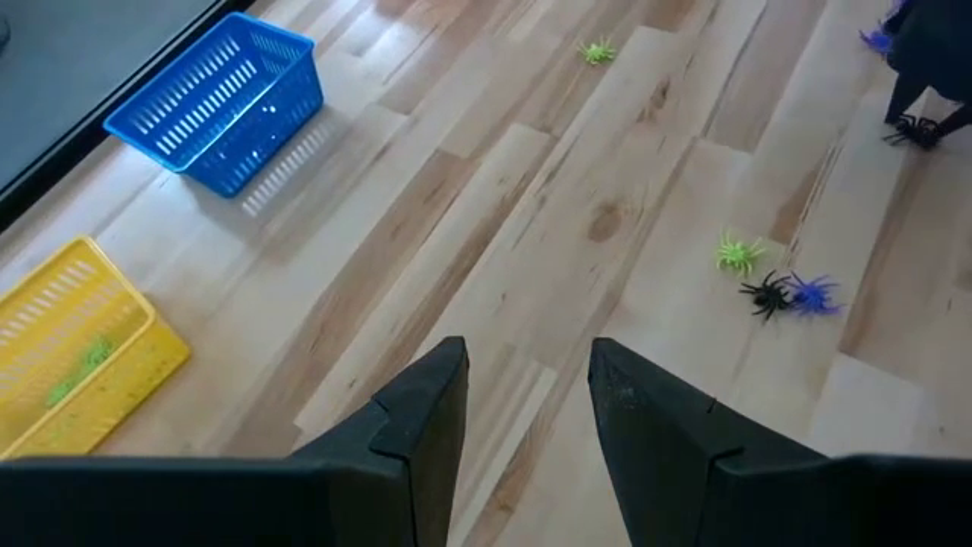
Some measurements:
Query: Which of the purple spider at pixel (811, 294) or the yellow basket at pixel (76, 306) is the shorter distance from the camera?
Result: the purple spider
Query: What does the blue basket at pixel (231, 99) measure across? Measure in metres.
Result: 0.166 m
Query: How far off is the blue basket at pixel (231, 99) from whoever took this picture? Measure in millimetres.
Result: 463 mm
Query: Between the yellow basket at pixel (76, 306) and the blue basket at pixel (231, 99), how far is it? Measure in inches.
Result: 8.9 in
